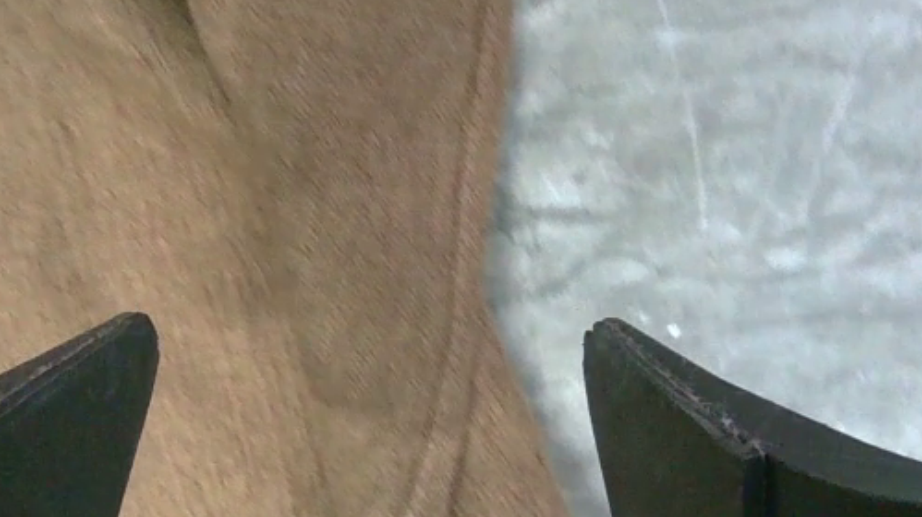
> Left or right of the claw is the cloth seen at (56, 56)? Tell me briefly.
Left, as far as I can tell.
> Approach-axis distance from fingertips to the cloth, please. Use inches. Tell me briefly.
The cloth is 2.6 inches ahead.
